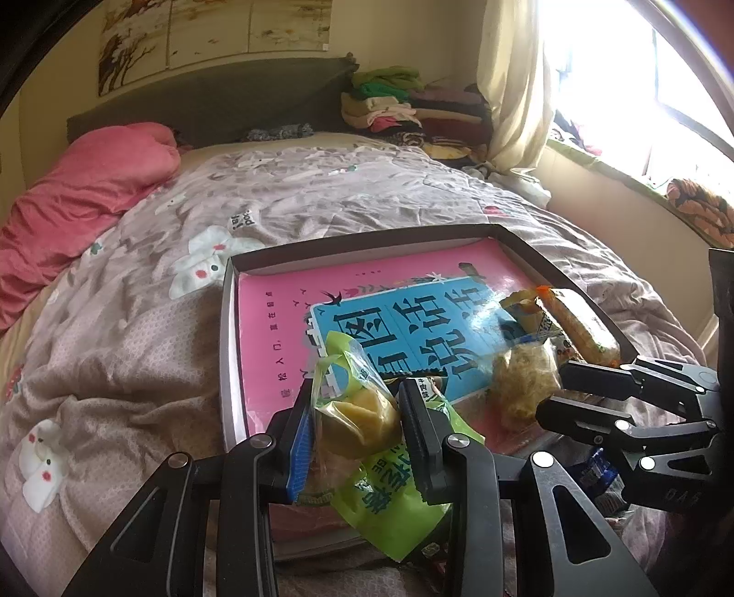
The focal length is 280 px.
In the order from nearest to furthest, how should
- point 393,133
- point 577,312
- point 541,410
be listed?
point 541,410 → point 577,312 → point 393,133

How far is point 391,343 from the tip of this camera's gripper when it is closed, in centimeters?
7.4

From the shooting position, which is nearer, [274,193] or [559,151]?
[274,193]

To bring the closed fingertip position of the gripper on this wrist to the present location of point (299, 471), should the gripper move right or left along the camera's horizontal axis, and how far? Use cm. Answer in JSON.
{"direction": "left", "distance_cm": 1.8}

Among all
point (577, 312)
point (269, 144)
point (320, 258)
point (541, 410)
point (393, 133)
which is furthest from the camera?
point (393, 133)

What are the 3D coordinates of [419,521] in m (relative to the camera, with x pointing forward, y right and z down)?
(0.086, 0.023, 0.079)

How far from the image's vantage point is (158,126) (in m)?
0.726

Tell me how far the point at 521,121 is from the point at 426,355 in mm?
1799

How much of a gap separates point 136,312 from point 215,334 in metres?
0.097

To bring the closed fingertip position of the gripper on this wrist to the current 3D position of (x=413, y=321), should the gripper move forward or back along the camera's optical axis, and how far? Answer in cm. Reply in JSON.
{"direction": "forward", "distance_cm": 8.6}

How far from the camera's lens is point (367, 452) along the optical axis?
0.098 metres

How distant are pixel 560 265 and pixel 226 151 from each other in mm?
1459

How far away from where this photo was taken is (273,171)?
22.85 inches

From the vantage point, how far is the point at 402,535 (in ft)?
0.273

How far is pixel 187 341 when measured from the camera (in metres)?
0.171

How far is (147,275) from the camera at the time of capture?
23.9cm

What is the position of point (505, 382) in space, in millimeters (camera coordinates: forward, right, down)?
(151, 86, 41)

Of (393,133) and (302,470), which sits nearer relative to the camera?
(302,470)

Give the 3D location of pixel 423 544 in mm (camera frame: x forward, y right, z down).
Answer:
(96, 29, 105)

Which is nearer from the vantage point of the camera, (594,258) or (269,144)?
(594,258)

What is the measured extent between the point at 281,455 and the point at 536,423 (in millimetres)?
145

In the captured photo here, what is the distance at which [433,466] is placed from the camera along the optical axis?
7.0 cm

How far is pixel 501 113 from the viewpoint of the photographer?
1.264 metres

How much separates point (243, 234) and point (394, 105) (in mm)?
1570

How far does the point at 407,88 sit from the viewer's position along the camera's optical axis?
4.385 feet

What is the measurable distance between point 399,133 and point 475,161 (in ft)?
1.672

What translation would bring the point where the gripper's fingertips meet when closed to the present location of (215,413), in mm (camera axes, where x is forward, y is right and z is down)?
(6, -80, 20)
